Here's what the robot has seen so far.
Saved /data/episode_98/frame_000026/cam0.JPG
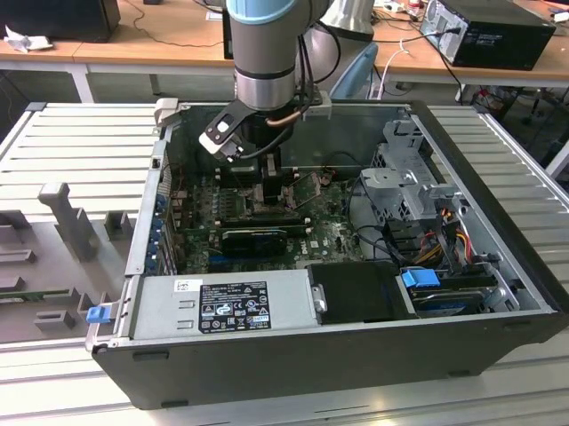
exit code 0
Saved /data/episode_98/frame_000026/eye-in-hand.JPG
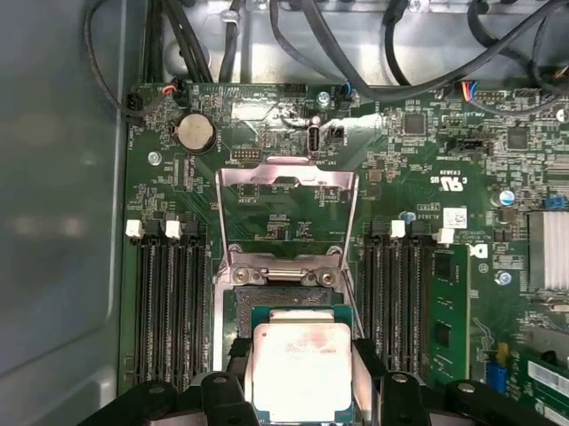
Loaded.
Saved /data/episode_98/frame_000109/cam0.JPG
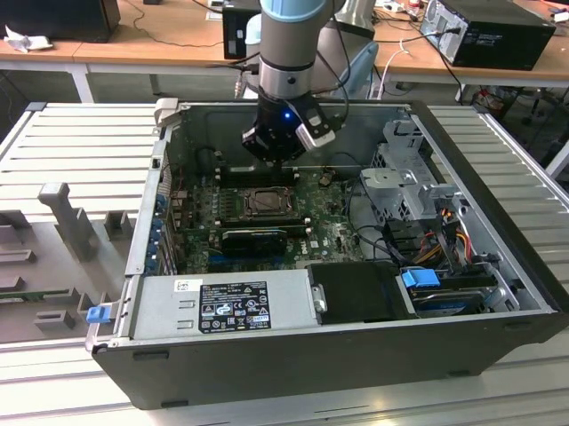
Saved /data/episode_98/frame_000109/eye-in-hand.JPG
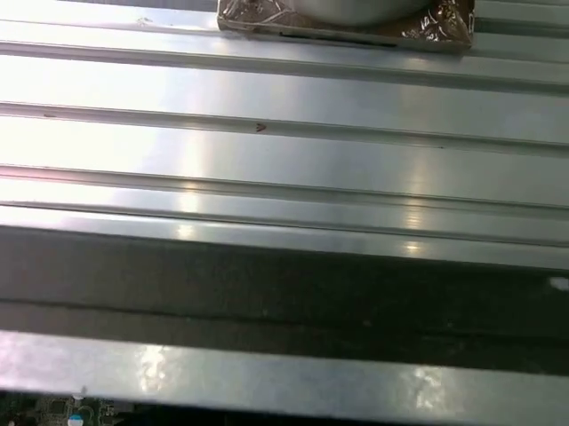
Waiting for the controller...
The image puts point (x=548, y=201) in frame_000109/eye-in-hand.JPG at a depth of 220 millimetres.
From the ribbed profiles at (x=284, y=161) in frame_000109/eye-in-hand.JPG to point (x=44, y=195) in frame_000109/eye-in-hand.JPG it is 153 millimetres.
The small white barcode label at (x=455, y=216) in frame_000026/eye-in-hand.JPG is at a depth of 195 millimetres.
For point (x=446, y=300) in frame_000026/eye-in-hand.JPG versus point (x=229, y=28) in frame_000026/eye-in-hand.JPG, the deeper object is point (x=229, y=28) in frame_000026/eye-in-hand.JPG.
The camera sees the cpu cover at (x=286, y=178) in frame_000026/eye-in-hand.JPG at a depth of 195 millimetres.
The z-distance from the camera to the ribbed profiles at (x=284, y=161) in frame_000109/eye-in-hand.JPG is 223 millimetres.
